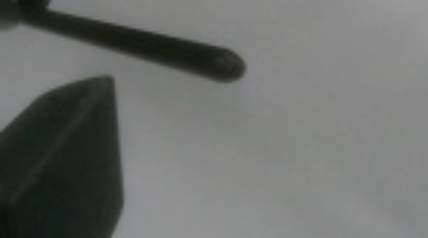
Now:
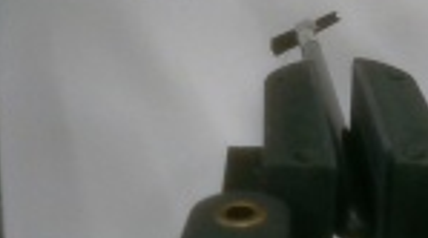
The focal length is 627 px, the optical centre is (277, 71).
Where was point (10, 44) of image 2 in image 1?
out of view
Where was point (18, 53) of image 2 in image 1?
out of view
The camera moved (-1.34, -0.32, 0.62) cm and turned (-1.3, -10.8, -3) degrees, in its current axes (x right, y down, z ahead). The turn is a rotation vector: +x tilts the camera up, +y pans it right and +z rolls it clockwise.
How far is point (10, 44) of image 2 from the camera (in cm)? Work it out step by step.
Match in image 1: out of view, so can't triangulate
Depth by eye ≈ 33.6 cm
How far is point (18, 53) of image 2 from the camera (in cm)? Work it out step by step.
Match in image 1: out of view, so can't triangulate
Depth by eye ≈ 32.8 cm
